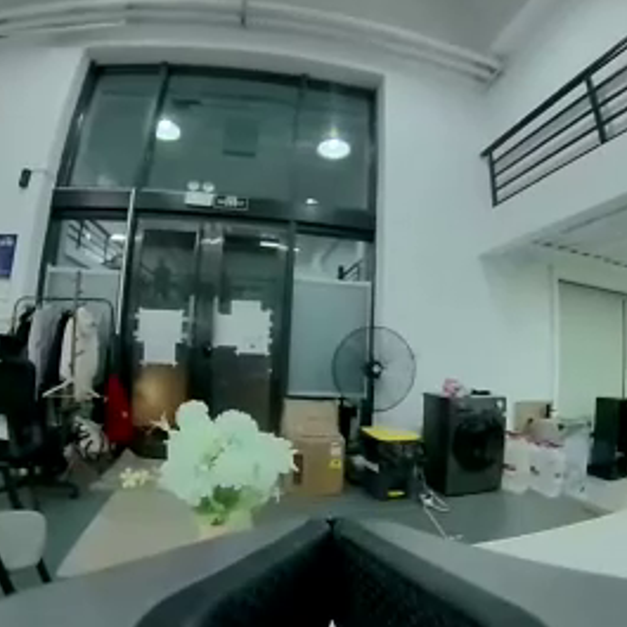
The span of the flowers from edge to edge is 147 millimetres.
